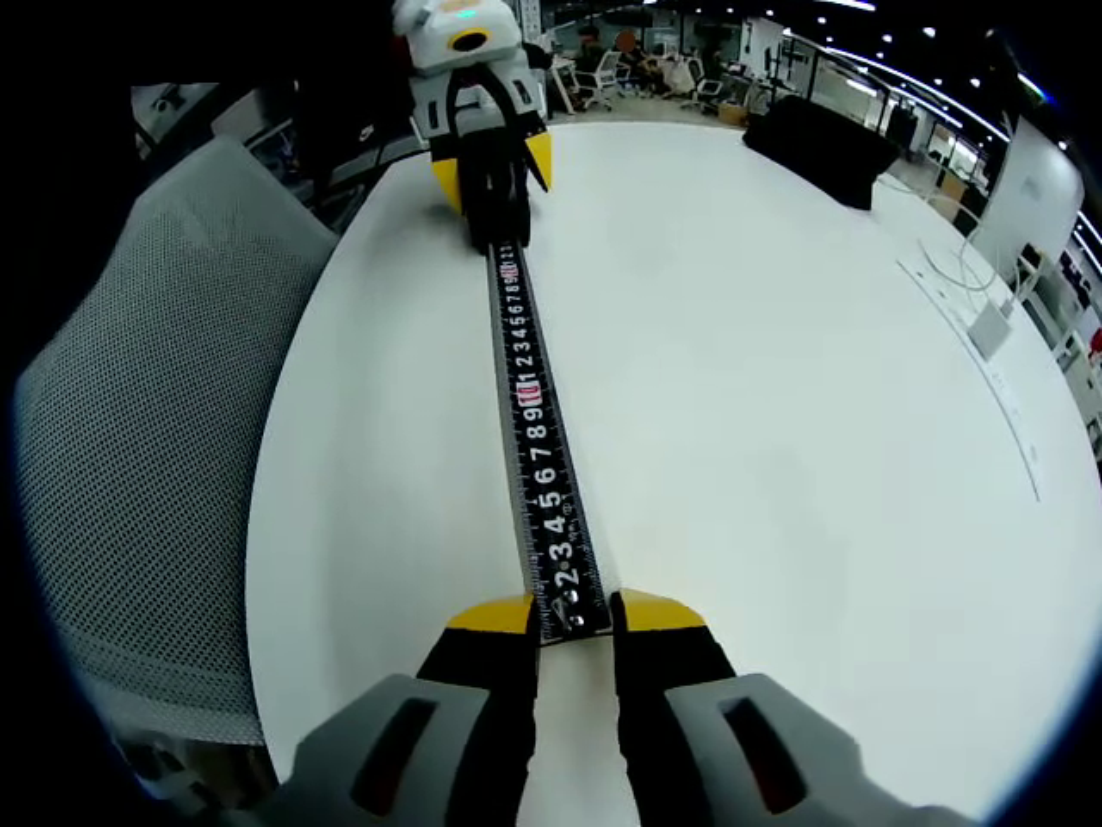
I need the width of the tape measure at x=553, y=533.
About 2.6 centimetres.
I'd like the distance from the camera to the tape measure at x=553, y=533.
About 13.2 centimetres.
